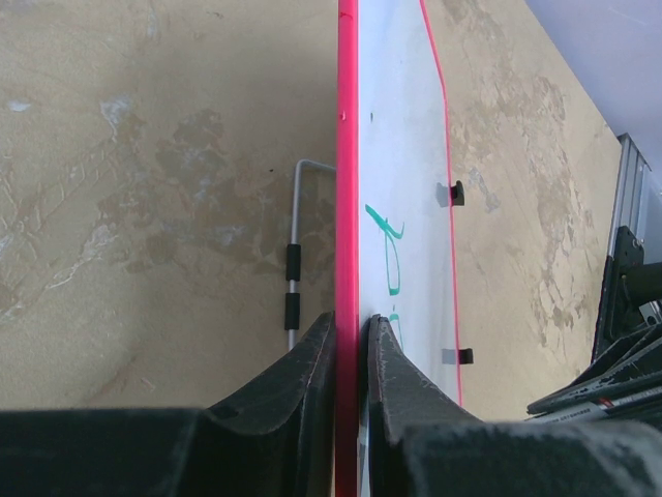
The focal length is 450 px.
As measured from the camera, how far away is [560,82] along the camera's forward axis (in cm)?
63.8

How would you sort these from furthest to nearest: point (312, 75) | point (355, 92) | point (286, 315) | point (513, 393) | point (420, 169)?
point (513, 393)
point (312, 75)
point (286, 315)
point (420, 169)
point (355, 92)

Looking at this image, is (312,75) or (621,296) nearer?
(312,75)

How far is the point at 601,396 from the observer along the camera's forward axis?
188mm

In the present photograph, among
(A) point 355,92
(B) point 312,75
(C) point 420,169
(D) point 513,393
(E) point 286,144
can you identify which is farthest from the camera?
(D) point 513,393

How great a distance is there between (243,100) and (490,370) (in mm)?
334

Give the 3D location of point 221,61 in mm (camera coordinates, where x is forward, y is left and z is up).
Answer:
(334, 78, 136)

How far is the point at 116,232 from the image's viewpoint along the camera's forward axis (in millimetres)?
273

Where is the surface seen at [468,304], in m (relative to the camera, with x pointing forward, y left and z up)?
(0.428, -0.136, -0.056)

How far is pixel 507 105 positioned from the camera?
542mm

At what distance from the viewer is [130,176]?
284 mm

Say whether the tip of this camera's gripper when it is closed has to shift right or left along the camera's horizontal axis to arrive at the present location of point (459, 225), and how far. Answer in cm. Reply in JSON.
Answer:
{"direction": "right", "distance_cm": 12.4}

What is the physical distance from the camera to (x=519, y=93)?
56.6cm

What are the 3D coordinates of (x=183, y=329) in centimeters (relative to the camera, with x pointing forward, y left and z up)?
(28.2, 8.9, -5.0)

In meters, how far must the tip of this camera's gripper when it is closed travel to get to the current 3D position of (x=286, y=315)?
0.176

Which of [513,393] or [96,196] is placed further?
[513,393]

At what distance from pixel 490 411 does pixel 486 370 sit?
0.039 metres

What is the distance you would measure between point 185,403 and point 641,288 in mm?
601

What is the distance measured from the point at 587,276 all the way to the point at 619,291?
6.5 centimetres

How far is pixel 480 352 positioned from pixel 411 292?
254 millimetres

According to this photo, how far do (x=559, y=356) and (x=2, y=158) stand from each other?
21.06 inches

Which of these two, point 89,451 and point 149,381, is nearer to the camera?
point 89,451

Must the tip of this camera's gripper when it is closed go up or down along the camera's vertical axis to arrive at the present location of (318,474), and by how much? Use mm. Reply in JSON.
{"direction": "down", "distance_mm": 22}

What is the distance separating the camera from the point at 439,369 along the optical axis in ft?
0.879

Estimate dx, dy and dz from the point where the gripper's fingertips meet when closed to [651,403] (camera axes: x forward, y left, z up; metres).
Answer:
(0.028, -0.130, -0.041)

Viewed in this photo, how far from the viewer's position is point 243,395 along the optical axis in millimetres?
84

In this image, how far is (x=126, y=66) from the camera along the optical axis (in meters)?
0.296
